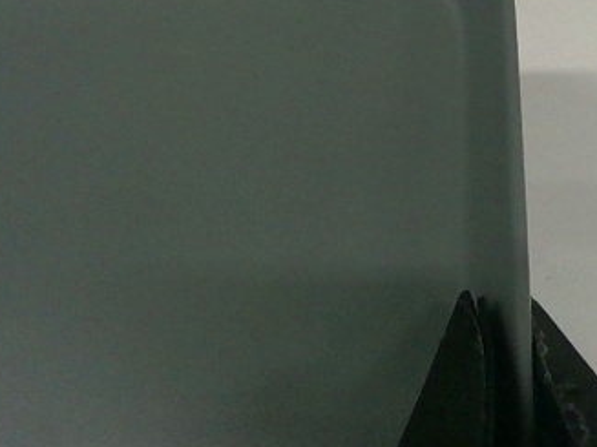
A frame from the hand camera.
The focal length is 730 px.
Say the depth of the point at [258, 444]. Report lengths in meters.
~0.106 m
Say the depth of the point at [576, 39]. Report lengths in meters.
~0.219 m
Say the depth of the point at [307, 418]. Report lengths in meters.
~0.106 m
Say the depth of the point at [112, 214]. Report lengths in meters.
~0.126 m
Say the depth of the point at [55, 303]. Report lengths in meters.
~0.120 m
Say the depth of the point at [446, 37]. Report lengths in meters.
~0.131 m
